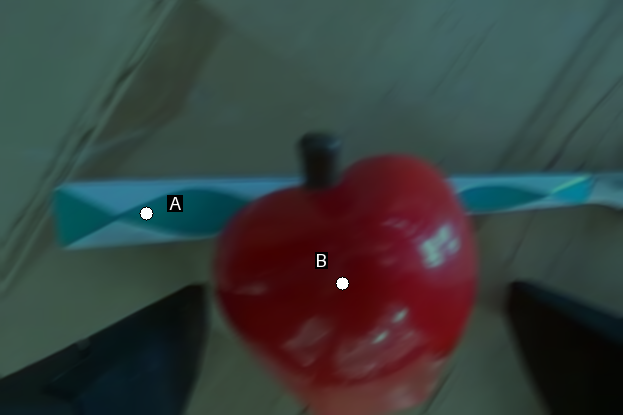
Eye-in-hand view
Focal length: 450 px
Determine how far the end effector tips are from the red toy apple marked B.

Approximately 30 mm.

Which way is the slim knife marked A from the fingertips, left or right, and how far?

Left: 49 mm.

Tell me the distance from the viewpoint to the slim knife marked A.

Approximately 99 mm.

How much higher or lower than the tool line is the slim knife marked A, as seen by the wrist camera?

Up: 22 mm.

